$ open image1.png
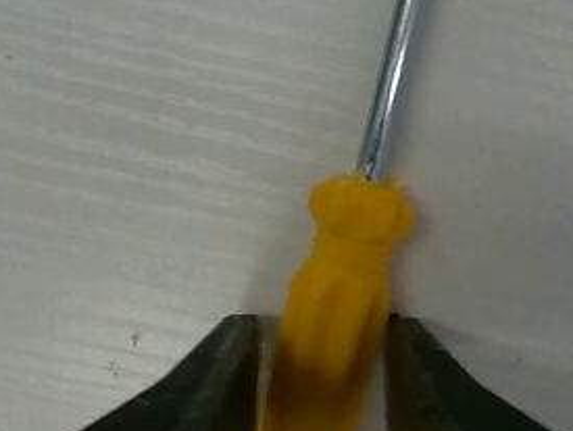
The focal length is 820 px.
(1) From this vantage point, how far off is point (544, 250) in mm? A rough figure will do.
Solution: 142
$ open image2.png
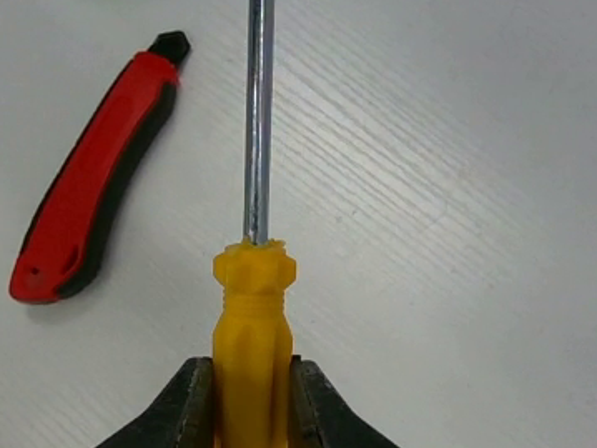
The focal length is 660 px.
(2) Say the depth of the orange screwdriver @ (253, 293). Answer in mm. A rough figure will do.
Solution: 133
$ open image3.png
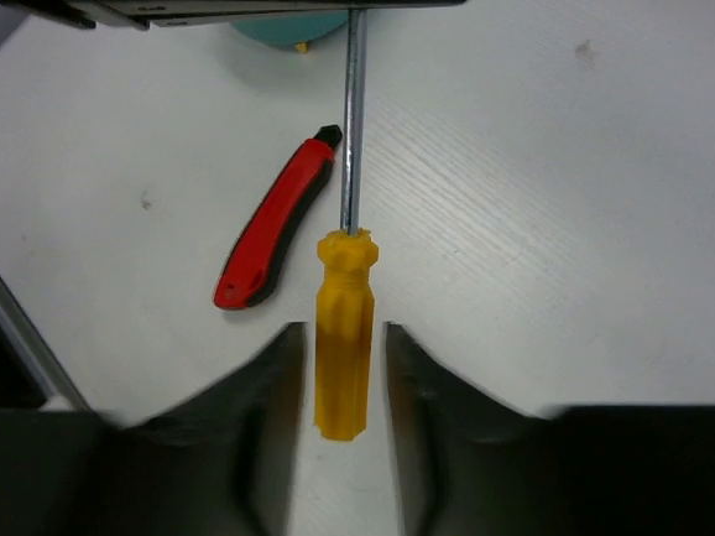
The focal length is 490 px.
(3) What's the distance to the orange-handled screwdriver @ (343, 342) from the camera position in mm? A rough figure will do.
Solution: 137
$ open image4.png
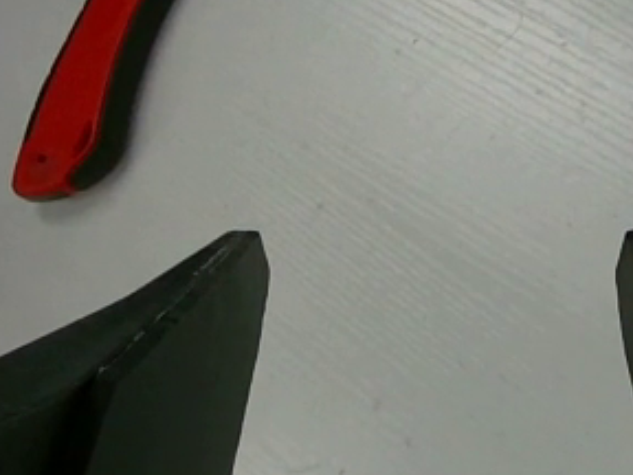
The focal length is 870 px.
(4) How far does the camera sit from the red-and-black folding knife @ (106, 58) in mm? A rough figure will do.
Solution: 359
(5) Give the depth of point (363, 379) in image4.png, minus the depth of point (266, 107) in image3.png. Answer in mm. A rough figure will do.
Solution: -76
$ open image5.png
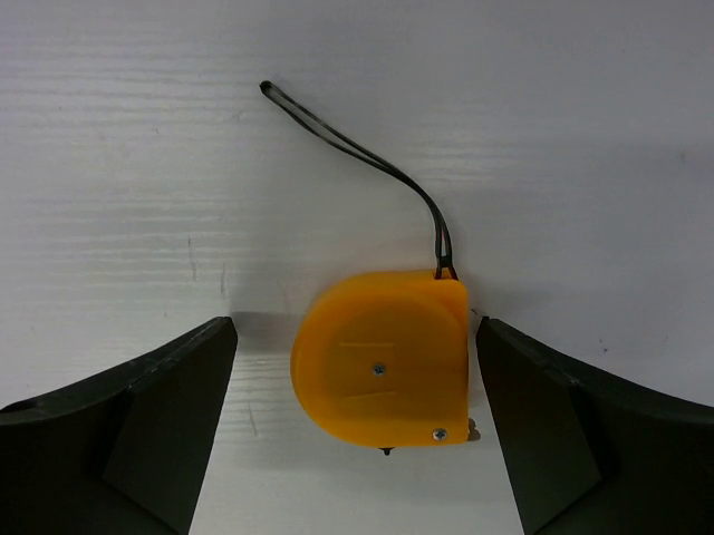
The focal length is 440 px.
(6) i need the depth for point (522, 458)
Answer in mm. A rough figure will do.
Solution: 106
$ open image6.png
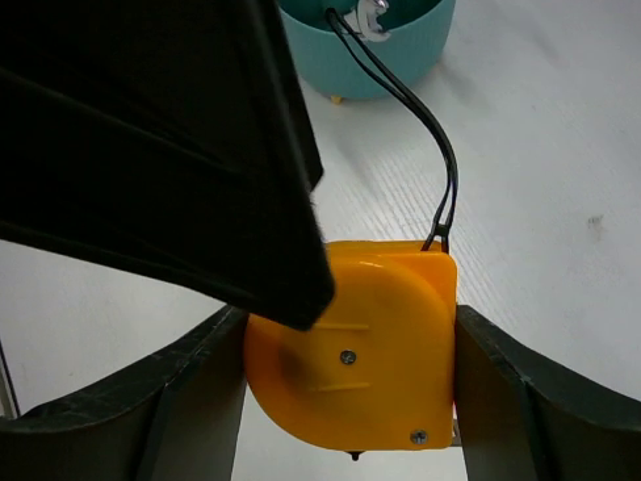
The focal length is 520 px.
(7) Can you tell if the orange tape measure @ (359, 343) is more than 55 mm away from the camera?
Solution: yes
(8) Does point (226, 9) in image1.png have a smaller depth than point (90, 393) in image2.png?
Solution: yes
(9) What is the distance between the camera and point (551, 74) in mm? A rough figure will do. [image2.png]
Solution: 321
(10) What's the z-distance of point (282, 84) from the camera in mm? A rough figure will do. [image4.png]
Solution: 350
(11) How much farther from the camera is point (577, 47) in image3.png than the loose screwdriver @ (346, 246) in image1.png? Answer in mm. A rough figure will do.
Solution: 207
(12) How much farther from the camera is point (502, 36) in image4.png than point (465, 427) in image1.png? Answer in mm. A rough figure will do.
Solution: 230
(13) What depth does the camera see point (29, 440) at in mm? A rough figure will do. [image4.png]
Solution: 76
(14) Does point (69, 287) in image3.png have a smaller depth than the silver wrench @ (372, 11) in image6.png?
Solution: no
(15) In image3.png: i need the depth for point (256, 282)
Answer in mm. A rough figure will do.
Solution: 336
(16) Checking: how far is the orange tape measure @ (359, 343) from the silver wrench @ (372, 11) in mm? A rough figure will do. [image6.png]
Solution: 251
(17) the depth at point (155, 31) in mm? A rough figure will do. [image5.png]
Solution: 130
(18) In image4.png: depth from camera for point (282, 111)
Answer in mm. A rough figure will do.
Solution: 349
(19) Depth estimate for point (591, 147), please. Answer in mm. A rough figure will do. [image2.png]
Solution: 310
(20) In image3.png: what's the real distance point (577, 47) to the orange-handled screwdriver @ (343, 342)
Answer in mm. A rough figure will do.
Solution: 319
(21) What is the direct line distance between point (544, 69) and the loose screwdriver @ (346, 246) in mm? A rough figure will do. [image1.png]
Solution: 44
